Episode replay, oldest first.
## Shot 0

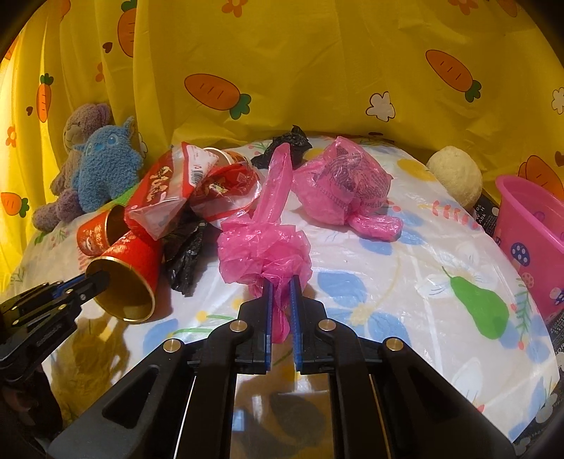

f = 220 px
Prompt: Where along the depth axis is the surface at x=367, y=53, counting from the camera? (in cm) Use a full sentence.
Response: Judging by eye, the surface at x=367, y=53 is 26.2 centimetres from the camera.

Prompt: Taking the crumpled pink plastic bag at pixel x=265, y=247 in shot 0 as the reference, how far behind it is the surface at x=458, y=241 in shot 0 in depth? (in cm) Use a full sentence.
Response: Along the optical axis, the surface at x=458, y=241 in shot 0 is offset behind the crumpled pink plastic bag at pixel x=265, y=247 in shot 0 by 7.9 centimetres.

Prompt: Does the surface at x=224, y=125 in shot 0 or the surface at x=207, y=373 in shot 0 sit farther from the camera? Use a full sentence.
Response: Between the surface at x=207, y=373 in shot 0 and the surface at x=224, y=125 in shot 0, the one that lies farther from the camera is the surface at x=224, y=125 in shot 0.

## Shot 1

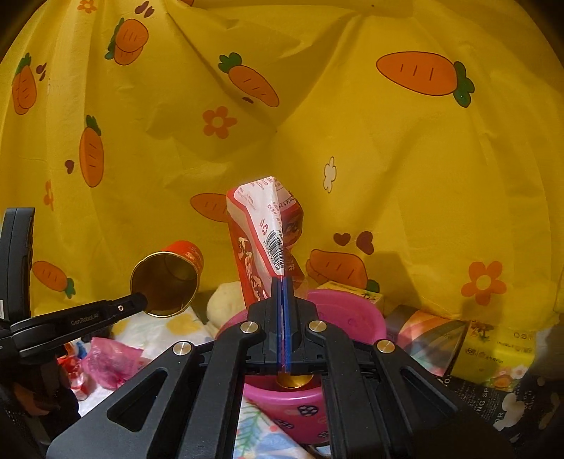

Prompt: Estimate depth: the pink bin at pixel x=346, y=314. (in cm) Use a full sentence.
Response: The z-distance from the camera to the pink bin at pixel x=346, y=314 is 33.9 centimetres.

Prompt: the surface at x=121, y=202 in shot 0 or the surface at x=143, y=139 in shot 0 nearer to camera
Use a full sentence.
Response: Measured from the camera, the closer of the surface at x=121, y=202 in shot 0 and the surface at x=143, y=139 in shot 0 is the surface at x=121, y=202 in shot 0.

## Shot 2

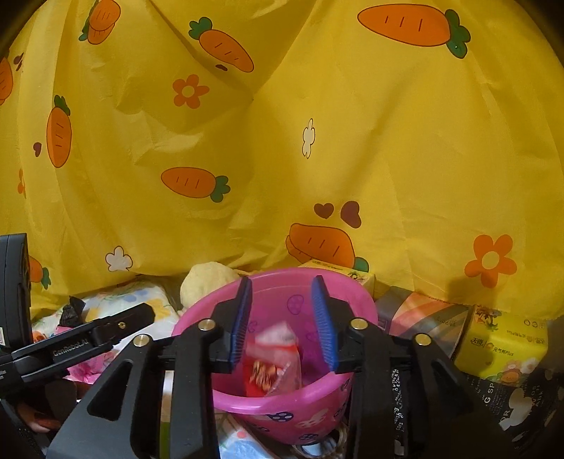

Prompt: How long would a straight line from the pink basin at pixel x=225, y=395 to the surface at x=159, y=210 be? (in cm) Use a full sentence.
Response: The segment joining the pink basin at pixel x=225, y=395 and the surface at x=159, y=210 has a length of 45.4 centimetres.

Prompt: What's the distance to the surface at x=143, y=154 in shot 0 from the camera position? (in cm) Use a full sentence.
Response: Seen from the camera, the surface at x=143, y=154 in shot 0 lies at a depth of 43.2 centimetres.

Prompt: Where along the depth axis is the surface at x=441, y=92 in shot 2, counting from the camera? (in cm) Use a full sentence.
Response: The camera depth at the surface at x=441, y=92 in shot 2 is 17.2 centimetres.

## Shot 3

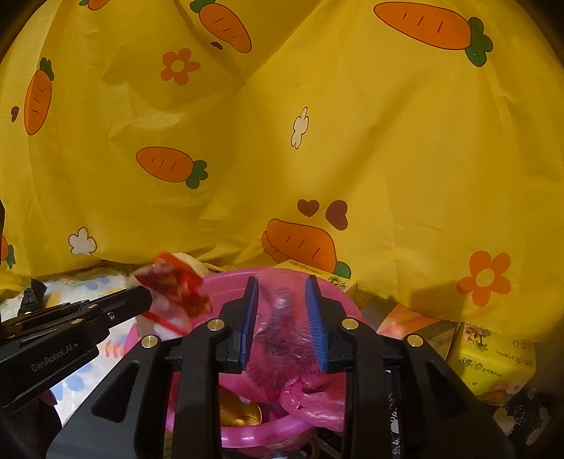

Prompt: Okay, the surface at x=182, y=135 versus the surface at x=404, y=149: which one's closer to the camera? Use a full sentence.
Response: Looking at the surface at x=182, y=135 and the surface at x=404, y=149, what sits nearer the lens is the surface at x=404, y=149.

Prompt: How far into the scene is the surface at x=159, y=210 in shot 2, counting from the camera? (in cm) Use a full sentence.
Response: The surface at x=159, y=210 in shot 2 is at a depth of 46.8 centimetres.

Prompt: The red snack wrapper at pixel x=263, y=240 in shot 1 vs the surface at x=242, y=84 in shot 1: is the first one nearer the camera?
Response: Yes

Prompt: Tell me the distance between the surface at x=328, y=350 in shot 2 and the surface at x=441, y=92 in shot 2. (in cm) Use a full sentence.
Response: The distance of the surface at x=328, y=350 in shot 2 from the surface at x=441, y=92 in shot 2 is about 29.9 centimetres.

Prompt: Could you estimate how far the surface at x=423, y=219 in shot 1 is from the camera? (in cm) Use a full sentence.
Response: The surface at x=423, y=219 in shot 1 is at a depth of 29.9 centimetres.

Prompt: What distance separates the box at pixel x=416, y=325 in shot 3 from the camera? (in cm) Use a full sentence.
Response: The camera is separated from the box at pixel x=416, y=325 in shot 3 by 24.0 centimetres.

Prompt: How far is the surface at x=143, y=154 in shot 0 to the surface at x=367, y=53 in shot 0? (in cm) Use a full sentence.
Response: From the surface at x=143, y=154 in shot 0 to the surface at x=367, y=53 in shot 0 it is 52.8 centimetres.

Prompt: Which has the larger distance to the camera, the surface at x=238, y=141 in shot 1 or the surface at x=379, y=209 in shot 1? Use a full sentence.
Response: Comparing the surface at x=238, y=141 in shot 1 with the surface at x=379, y=209 in shot 1, the object at greater depth is the surface at x=238, y=141 in shot 1.

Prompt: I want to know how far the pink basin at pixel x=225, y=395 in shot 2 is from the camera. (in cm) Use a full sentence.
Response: The z-distance from the camera to the pink basin at pixel x=225, y=395 in shot 2 is 13.6 centimetres.

